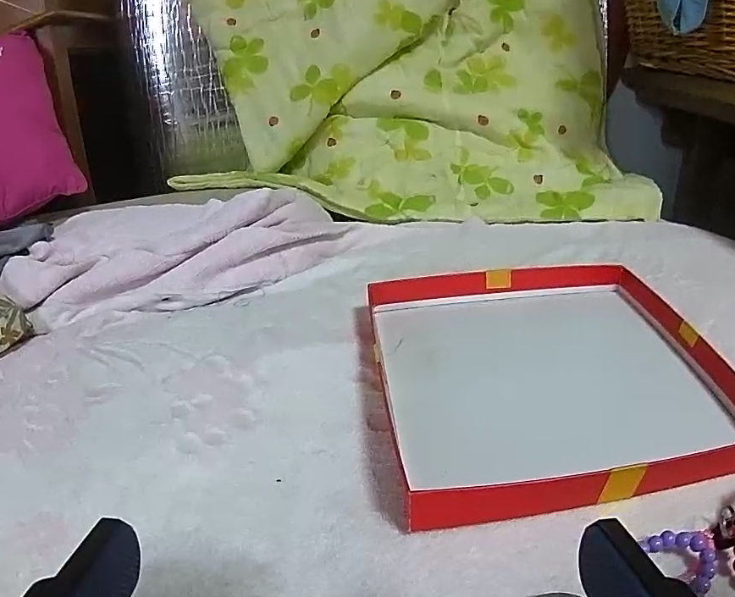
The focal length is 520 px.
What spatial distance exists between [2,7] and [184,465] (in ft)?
3.093

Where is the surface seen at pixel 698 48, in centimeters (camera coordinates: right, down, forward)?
(51.3, -41.4, 62.9)

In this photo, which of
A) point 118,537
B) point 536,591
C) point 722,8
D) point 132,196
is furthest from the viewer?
point 132,196

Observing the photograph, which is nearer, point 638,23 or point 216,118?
point 638,23

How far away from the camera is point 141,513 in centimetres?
28.2

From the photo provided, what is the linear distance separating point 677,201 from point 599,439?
3.446ft

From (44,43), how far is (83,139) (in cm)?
21.3

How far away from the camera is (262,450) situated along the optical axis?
33.4cm

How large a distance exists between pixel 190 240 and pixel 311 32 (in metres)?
0.511

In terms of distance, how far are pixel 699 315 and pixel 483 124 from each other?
1.744ft

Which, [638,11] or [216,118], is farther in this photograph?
[216,118]

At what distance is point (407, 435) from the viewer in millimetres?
328

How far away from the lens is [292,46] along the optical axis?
2.895 ft

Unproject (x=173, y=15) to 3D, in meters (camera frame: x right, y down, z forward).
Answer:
(-0.394, -0.607, 0.921)

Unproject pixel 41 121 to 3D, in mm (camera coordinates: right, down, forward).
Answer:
(-514, -304, 682)

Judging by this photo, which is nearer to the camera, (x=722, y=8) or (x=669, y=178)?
(x=722, y=8)

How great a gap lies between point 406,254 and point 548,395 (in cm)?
32.1

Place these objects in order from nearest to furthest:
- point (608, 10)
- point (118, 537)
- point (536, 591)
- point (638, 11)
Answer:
1. point (118, 537)
2. point (536, 591)
3. point (638, 11)
4. point (608, 10)

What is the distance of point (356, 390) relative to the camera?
1.265 feet

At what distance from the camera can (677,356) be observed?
15.11 inches

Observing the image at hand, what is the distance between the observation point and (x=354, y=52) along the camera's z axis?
86.6 cm

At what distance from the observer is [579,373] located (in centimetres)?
37.1

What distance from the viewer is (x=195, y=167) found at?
1044 millimetres
